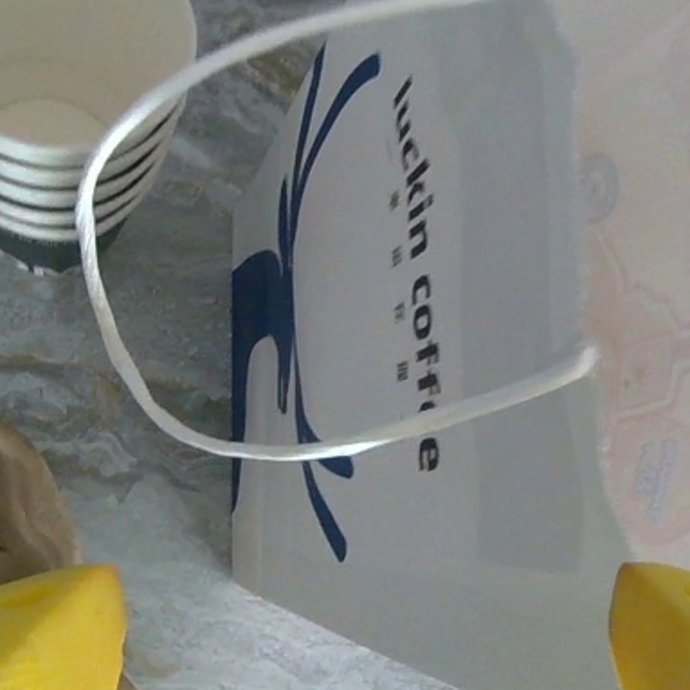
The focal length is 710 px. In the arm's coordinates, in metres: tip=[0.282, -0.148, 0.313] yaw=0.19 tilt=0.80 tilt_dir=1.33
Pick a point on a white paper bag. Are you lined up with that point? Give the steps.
White paper bag: pixel (658, 159)
Going straight down, the gripper lands at: (138, 551)
Gap right in the image ≈ 0.149 m
Gap up in the image ≈ 0.139 m
Image right, in the arm's axes = (cos(yaw), sin(yaw)) = (cos(0.19), sin(0.19)) = (0.982, 0.189)
Image up, in the arm's axes = (-sin(yaw), cos(yaw)) = (-0.189, 0.982)
Move = gap right × image right + gap up × image up = 0.149 × (0.982, 0.189) + 0.139 × (-0.189, 0.982) = (0.120, 0.165) m
New position = tip + move = (0.282, -0.148) + (0.120, 0.165) = (0.402, 0.017) m
Length of the move = √(0.120² + 0.165²) = 0.204 m
Lined up (within 0.02 m)? 0.204 ≥ 0.02, so no
